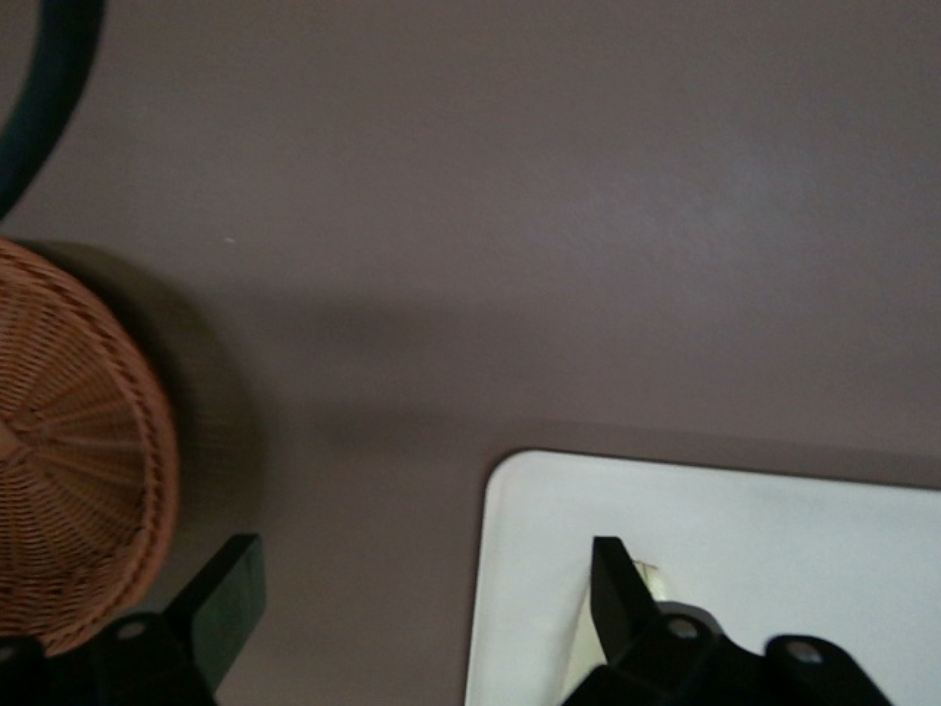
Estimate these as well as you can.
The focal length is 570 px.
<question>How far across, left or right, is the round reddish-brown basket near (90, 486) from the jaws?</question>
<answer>Left by 257 millimetres.</answer>
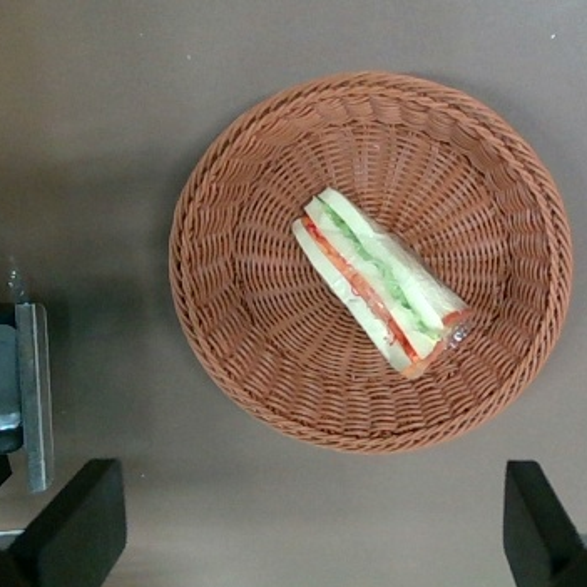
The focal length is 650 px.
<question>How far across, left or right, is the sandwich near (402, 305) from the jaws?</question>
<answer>Right by 36 millimetres.</answer>
